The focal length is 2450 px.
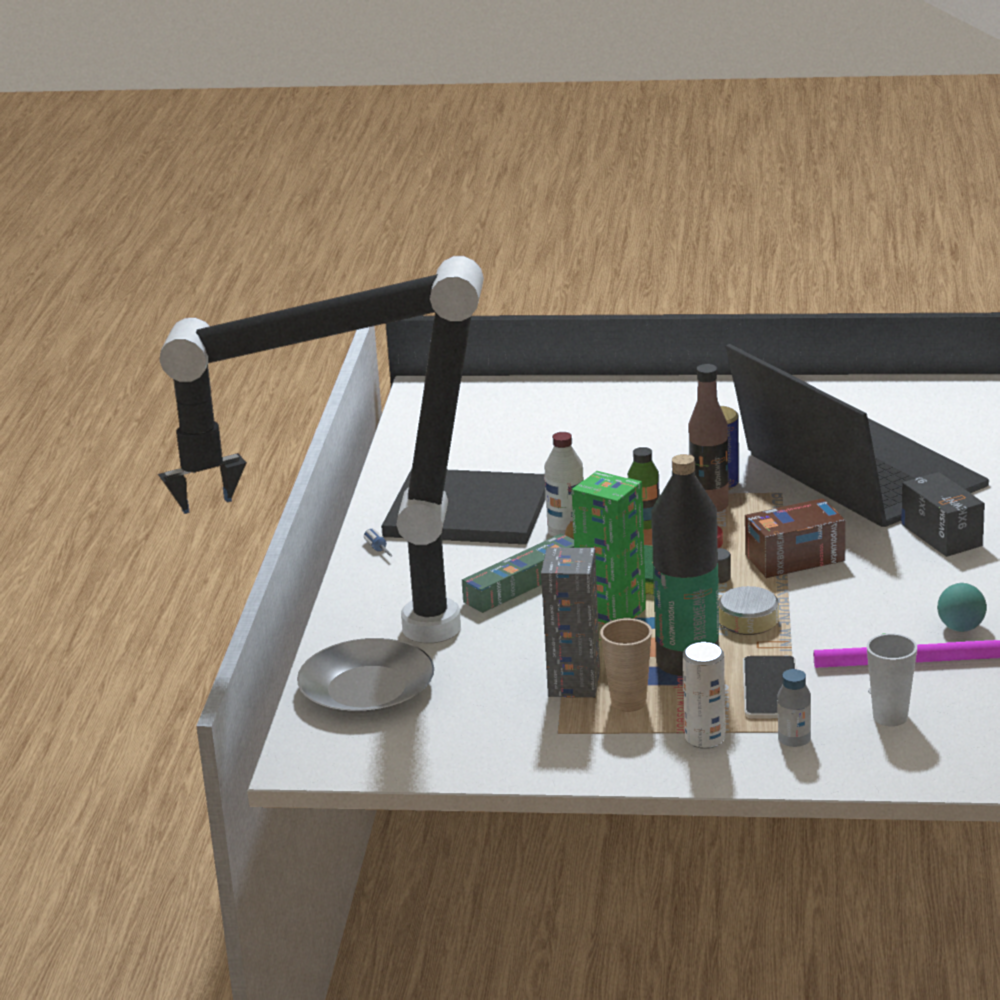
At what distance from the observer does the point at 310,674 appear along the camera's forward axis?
11.083 feet

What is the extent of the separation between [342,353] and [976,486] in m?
2.569

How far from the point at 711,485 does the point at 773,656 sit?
44.7 centimetres

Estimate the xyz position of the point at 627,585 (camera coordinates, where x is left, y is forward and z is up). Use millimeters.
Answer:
(-180, 3451, -121)

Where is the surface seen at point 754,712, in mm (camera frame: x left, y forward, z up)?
(-337, 3244, -282)

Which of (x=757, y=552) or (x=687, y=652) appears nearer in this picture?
(x=687, y=652)

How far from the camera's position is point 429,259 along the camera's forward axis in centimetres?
657.7

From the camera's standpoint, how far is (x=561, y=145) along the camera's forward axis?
732.5 centimetres

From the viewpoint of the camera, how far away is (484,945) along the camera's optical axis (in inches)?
155.46

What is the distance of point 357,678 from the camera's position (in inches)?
133.37

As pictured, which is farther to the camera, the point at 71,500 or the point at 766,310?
the point at 766,310

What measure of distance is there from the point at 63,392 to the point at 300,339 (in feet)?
9.118

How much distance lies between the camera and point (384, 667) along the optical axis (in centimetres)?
340.9

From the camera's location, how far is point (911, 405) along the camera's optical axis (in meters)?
4.062

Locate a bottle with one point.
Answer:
[684, 566]

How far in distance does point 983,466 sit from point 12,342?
3132 millimetres

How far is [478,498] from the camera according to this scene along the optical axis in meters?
3.808

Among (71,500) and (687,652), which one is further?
(71,500)
